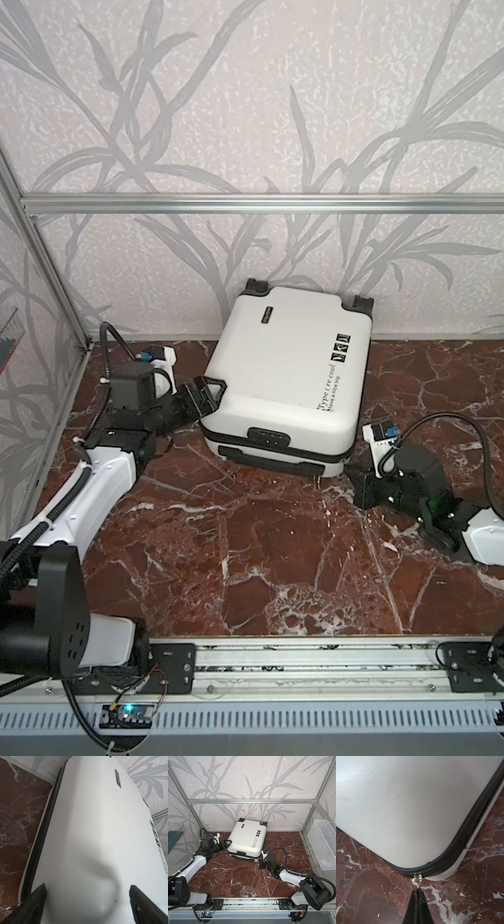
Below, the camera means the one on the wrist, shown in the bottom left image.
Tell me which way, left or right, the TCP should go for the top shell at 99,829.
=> right
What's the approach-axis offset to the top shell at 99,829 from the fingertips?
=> 4.5 cm
